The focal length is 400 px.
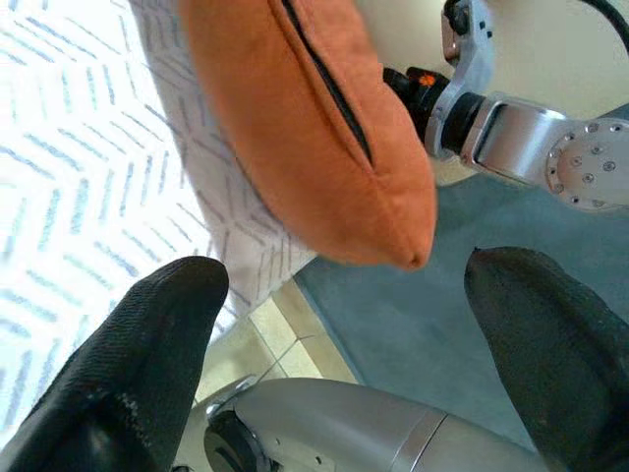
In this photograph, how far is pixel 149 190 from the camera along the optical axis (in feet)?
0.87

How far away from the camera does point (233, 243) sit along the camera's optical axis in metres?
0.30

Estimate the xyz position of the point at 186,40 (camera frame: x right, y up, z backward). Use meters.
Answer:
(-0.108, 0.160, -0.321)

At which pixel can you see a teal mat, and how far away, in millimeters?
(393, 324), 801 millimeters

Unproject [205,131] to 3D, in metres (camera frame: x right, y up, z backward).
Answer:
(-0.088, 0.082, -0.309)

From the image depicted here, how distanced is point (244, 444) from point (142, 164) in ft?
0.93

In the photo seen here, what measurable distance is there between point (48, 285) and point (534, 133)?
12.25 inches

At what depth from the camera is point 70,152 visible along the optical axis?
237 millimetres

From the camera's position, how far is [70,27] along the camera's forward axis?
0.26 meters

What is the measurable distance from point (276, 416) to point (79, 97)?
12.01 inches

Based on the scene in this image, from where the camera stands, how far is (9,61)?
23.1 centimetres

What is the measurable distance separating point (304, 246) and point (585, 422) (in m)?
0.29

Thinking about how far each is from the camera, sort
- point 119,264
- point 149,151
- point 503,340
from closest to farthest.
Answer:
point 503,340, point 119,264, point 149,151

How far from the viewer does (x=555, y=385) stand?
2.72 inches

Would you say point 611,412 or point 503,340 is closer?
point 611,412

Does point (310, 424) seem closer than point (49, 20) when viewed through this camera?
No

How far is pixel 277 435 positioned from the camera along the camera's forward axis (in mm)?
365

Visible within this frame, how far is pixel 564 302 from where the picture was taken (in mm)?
70
